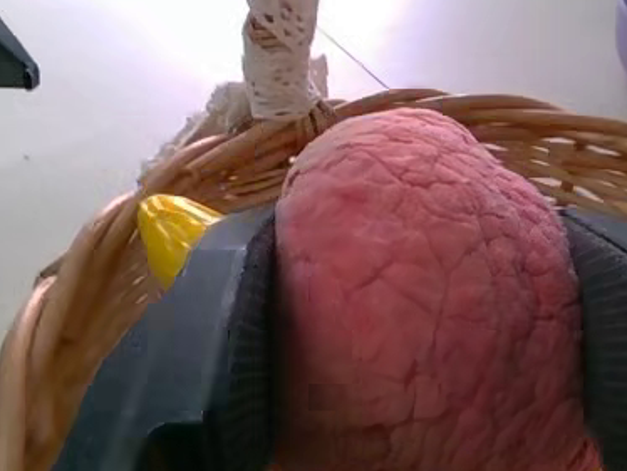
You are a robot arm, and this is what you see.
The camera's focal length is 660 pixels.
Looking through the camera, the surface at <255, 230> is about 87 mm away.
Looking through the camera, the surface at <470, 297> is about 76 mm away.
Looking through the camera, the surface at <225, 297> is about 72 mm away.
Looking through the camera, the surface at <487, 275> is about 77 mm away.
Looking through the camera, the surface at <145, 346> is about 67 mm away.
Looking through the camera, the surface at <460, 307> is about 76 mm away.
